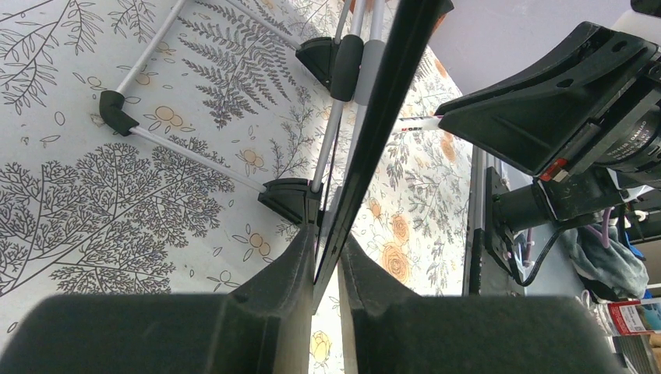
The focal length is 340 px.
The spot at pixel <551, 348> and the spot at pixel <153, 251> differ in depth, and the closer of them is the spot at pixel <551, 348>.
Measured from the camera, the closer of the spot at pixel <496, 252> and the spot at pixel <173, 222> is the spot at pixel <173, 222>.
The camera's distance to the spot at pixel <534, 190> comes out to 483 millimeters.
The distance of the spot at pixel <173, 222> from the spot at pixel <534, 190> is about 485 millimeters.
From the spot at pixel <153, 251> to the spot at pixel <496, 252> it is 433 millimeters.
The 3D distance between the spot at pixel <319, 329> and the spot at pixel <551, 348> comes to 209 millimeters.
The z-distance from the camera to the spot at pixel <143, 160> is 183 millimeters.
